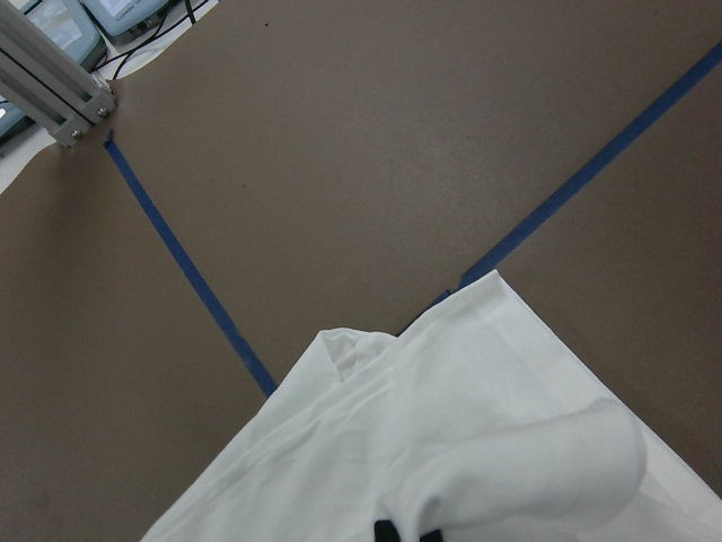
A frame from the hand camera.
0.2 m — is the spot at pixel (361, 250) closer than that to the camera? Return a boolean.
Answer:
false
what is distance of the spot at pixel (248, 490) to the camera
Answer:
That's 0.305 m.
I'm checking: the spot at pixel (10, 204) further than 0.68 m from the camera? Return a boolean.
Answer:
false
